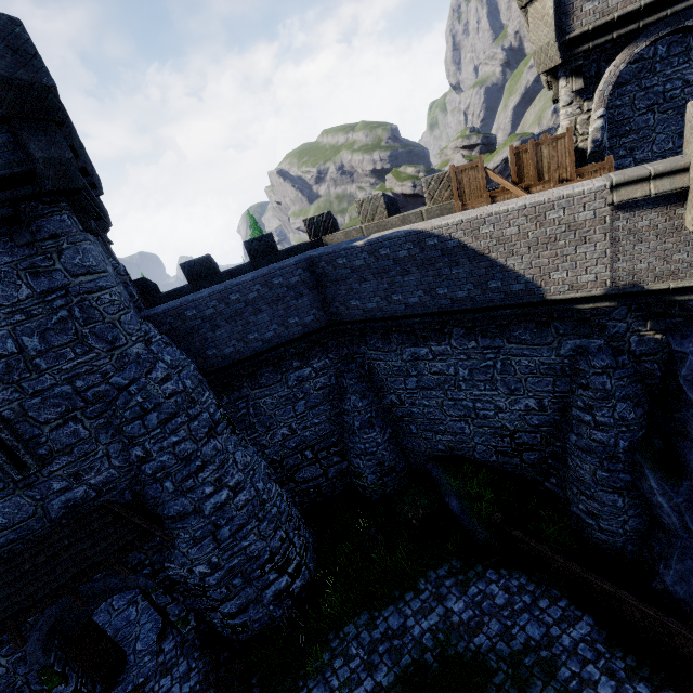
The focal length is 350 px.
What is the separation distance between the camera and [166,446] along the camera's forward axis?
386 inches

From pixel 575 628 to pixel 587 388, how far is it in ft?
20.8

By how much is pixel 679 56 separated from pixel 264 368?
58.6ft

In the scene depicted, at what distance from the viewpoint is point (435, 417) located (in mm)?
13547

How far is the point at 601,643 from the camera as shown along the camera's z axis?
8.66 meters

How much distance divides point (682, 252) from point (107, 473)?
15143 mm

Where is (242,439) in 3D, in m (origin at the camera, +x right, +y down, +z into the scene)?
(-3.52, 3.12, 11.66)

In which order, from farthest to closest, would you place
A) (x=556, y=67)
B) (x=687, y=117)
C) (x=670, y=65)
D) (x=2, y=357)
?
(x=670, y=65) → (x=556, y=67) → (x=2, y=357) → (x=687, y=117)

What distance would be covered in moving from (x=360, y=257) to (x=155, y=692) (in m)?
15.2

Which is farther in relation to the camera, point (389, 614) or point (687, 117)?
point (389, 614)

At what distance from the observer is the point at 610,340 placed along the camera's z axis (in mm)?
9414

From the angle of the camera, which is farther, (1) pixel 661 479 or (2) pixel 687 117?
(1) pixel 661 479

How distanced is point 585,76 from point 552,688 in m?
16.1

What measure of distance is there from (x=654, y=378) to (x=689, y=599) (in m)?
5.70

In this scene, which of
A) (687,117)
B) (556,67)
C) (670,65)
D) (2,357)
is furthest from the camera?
(670,65)

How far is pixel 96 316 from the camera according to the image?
8.78 m

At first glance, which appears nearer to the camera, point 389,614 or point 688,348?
point 688,348

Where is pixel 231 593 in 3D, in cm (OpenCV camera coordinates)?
(-374, 803, 1124)

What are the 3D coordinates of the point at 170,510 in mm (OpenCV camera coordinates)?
(-5138, 4790, 10117)

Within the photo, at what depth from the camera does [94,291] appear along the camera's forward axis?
8648 mm

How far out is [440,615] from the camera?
10469mm

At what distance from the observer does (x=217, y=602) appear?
11.2m

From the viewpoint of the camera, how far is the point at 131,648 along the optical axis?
40.9 feet
